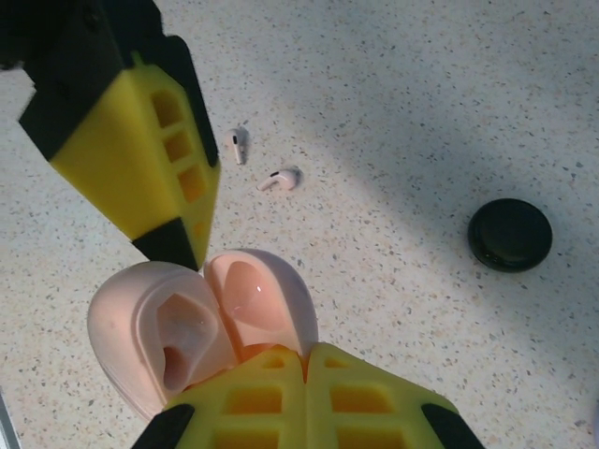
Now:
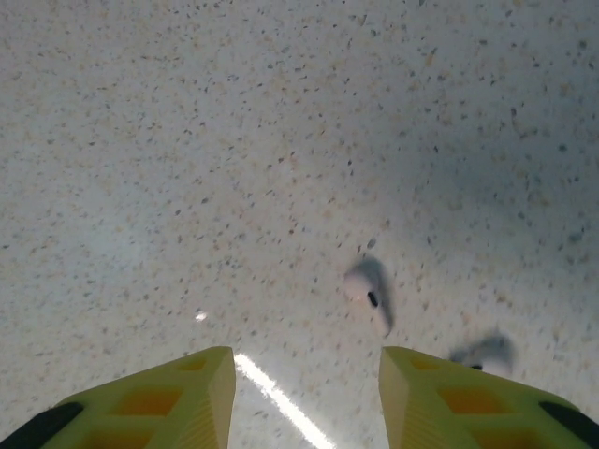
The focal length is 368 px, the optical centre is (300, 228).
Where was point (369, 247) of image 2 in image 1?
[244, 124]
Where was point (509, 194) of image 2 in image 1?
[317, 103]
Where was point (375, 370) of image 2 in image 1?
[230, 186]
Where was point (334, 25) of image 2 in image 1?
[255, 20]
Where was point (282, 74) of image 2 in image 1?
[223, 39]
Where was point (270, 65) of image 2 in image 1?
[218, 34]
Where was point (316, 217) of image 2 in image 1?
[221, 108]
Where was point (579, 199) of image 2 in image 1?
[348, 108]
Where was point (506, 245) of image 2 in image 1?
[310, 126]
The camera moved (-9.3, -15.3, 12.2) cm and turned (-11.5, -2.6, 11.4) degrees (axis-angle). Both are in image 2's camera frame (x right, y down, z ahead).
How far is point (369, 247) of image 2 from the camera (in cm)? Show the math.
Same point in image 1: (244, 124)
Lens distortion: small
With the camera's turn undone = (244, 124) rotated by (11.5, 2.6, -11.4) degrees = (229, 53)
Disparity in y = 53 − 247 = -194 px
Pixels from centre = 53 − 228 = -175 px
Depth = (focal length × move down − pixels from centre × move ahead) ÷ disparity = (368 × (-15.3) − (-175) × 12.2) ÷ (-194) = (-5630.4 − (-2135)) ÷ (-194) = -3495.4 ÷ (-194) = 18.0 cm
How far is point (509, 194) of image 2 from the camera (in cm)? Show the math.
Same point in image 1: (317, 103)
Lens distortion: small
With the camera's turn undone = (317, 103) rotated by (11.5, 2.6, -11.4) degrees = (301, 11)
Disparity in x = 301 − 509 = -208 px
Pixels from centre = 301 − 300 = 1 px
Depth = (focal length × move right − pixels from centre × move ahead) ÷ disparity = (368 × (-9.3) − 1 × 12.2) ÷ (-208) = (-3422.4 − 12.2) ÷ (-208) = -3434.6 ÷ (-208) = 16.5 cm
